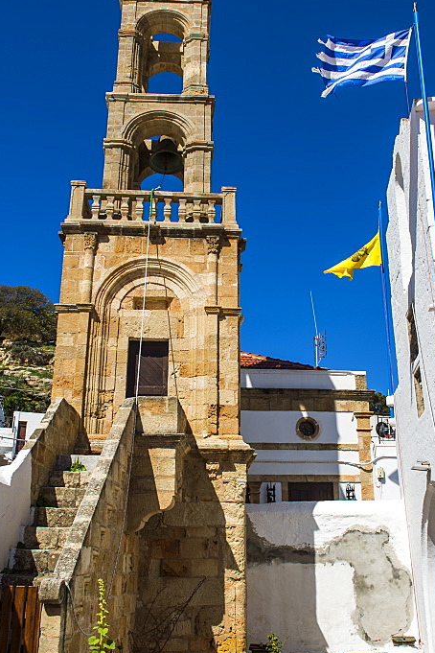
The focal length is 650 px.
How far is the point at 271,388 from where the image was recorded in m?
15.7

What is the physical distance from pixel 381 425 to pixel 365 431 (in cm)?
130

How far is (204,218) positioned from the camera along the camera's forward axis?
1165 centimetres

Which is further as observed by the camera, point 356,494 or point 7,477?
point 356,494

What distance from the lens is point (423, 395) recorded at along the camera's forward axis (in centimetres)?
944

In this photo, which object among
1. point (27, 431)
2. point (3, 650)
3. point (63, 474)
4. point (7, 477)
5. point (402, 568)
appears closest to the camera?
point (3, 650)

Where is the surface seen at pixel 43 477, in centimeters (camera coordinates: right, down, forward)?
(-224, 194, 858)

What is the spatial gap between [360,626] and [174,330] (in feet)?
18.3

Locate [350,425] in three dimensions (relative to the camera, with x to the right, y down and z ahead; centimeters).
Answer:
(322, 239, 1566)

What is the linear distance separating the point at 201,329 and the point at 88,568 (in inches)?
207

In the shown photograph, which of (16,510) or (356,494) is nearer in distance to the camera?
(16,510)

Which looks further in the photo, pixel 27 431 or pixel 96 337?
pixel 27 431

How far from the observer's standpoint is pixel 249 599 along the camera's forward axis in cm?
1026

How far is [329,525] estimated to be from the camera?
10.7 meters

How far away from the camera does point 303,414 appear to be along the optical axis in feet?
51.2

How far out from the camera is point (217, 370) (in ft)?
35.0

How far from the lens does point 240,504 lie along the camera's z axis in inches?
384

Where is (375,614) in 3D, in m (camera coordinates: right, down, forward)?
(2.48, 4.52, 10.15)

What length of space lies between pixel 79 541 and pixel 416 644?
6.34 meters

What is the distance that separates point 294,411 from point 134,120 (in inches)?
297

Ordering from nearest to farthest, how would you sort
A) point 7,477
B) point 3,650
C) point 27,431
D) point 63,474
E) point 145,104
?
point 3,650 → point 7,477 → point 63,474 → point 145,104 → point 27,431

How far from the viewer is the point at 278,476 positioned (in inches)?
591

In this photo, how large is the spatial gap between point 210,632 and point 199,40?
11.1m
